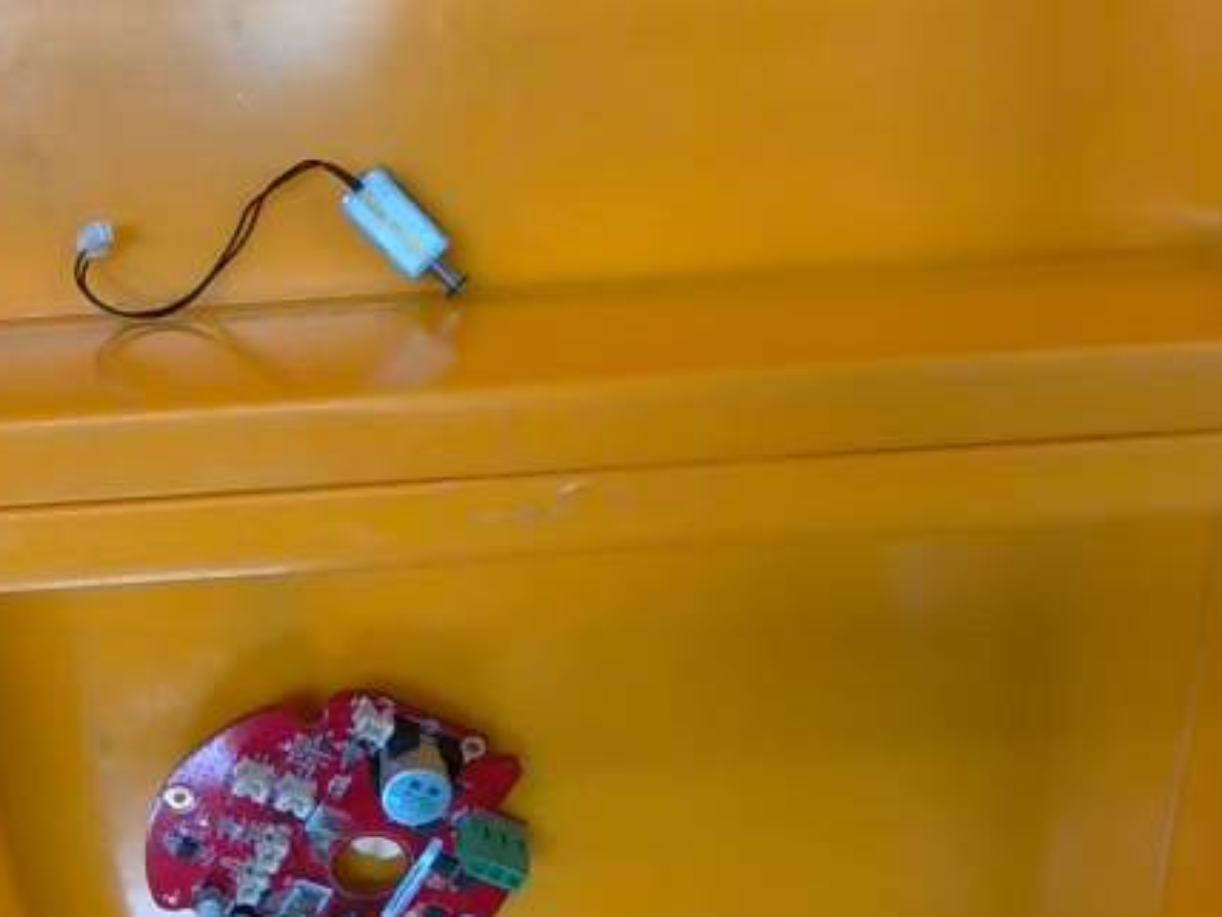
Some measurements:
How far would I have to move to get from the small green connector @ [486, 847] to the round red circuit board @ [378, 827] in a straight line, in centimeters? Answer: 2.7
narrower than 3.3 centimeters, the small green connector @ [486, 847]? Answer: Yep.
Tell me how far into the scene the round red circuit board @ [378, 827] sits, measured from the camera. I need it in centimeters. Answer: 27.0
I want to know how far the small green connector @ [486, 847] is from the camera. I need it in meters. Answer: 0.270
